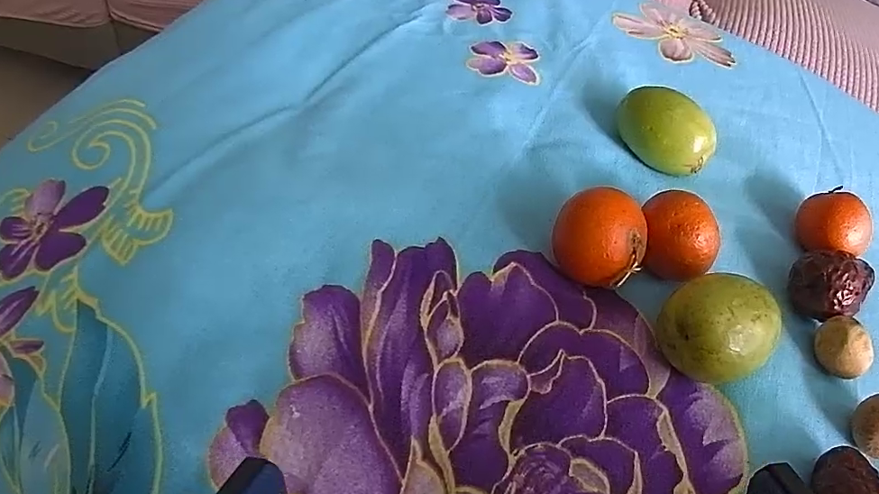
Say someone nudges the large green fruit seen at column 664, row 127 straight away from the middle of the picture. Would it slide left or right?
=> Right
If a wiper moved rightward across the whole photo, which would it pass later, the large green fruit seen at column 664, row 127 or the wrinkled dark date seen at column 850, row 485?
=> The wrinkled dark date
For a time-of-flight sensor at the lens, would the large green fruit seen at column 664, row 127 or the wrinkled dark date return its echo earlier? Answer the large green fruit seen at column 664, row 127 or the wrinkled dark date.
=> The wrinkled dark date
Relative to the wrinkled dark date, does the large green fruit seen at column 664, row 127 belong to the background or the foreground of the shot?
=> The background
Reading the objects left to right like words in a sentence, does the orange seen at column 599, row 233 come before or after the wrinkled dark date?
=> Before
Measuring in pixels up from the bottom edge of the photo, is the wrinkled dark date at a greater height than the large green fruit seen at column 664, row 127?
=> No
